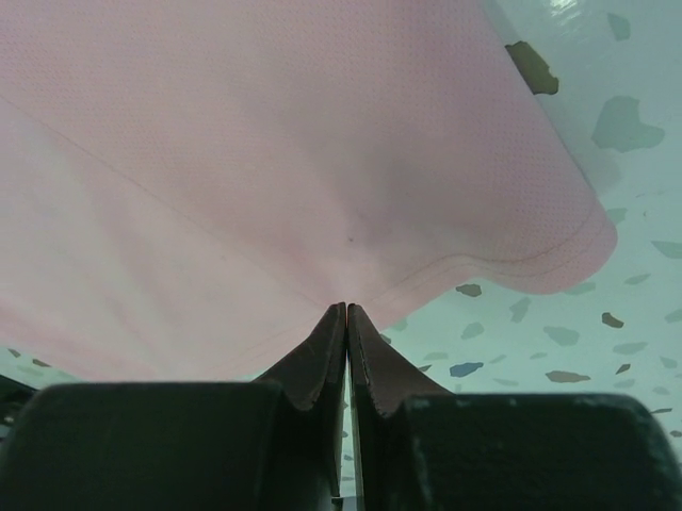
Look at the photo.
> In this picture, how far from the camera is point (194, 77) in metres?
Its depth is about 0.125 meters.
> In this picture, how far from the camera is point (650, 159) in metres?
Its depth is about 0.124 meters.
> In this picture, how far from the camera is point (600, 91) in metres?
Its depth is about 0.112 meters.
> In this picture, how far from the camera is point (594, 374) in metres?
Its depth is about 0.217 meters.
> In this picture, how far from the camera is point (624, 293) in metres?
Its depth is about 0.169 meters.
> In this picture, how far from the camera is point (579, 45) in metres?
Its depth is about 0.104 meters.
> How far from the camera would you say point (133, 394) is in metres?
Depth: 0.034 meters.
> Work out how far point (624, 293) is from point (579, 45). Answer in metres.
About 0.108 meters apart.
